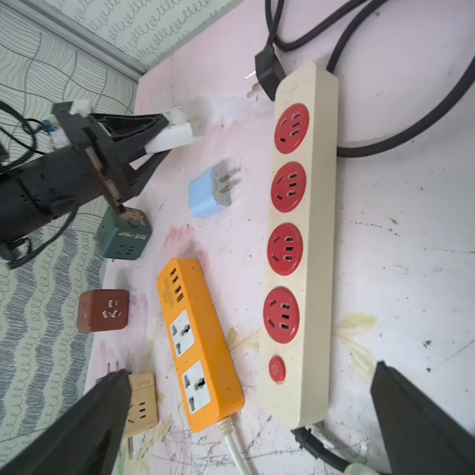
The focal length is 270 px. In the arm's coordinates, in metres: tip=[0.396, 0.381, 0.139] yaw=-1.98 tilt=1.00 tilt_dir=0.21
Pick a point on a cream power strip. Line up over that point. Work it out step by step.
Cream power strip: at (295, 339)
Where the gripper would land: (369, 354)
Error right in the picture ≈ -0.036 m
Error up in the picture ≈ 0.008 m
Picture right, in the arm's axes = (cos(yaw), sin(yaw)) = (cos(-1.98), sin(-1.98)) = (-0.398, -0.917)
Picture up, in the arm's axes = (-sin(yaw), cos(yaw)) = (0.917, -0.398)
Move = error right × picture right + error up × picture up = -0.036 × (-0.398, -0.917) + 0.008 × (0.917, -0.398) = (0.022, 0.030) m
Target = tip + move = (0.396, 0.381) + (0.022, 0.030) = (0.418, 0.411) m
Length of the move = √(0.022² + 0.030²) = 0.037 m
Lined up before moving (within 0.02 m)? 0.037 ≥ 0.02, so no
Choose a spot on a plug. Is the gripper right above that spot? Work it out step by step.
Plug: at (210, 187)
Where the gripper would land: (369, 354)
Error right in the picture ≈ -0.139 m
Error up in the picture ≈ 0.149 m
Picture right, in the arm's axes = (cos(yaw), sin(yaw)) = (cos(-1.98), sin(-1.98)) = (-0.398, -0.917)
Picture up, in the arm's axes = (-sin(yaw), cos(yaw)) = (0.917, -0.398)
Move = error right × picture right + error up × picture up = -0.139 × (-0.398, -0.917) + 0.149 × (0.917, -0.398) = (0.192, 0.068) m
Target = tip + move = (0.396, 0.381) + (0.192, 0.068) = (0.588, 0.449) m
Length of the move = √(0.192² + 0.068²) = 0.204 m
Lined up (within 0.02 m)? 0.204 ≥ 0.02, so no
